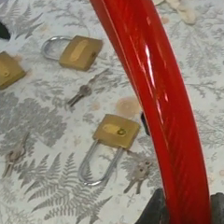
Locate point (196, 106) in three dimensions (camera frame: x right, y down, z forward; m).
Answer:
(0.130, -0.010, 0.614)

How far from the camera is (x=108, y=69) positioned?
27.42 inches

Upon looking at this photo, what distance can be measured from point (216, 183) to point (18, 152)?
0.30 m

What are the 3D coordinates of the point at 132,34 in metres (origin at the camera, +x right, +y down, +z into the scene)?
(0.006, -0.020, 0.107)

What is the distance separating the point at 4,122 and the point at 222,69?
355 mm

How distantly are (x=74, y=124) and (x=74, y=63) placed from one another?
120 millimetres

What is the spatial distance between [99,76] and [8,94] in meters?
0.15

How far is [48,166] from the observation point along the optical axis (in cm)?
60.7

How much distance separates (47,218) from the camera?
1.829 feet

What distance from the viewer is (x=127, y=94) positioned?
0.66 m

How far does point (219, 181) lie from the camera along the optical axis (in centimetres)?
52.8

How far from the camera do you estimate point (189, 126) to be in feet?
0.35

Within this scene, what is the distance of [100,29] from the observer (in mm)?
760

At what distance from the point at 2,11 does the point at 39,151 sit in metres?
0.34

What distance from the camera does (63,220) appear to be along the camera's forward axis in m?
0.55

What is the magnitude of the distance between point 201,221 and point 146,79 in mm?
41

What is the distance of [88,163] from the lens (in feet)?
1.95

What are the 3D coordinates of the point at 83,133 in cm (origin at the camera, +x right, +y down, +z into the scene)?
(-4.0, 3.3, 62.9)
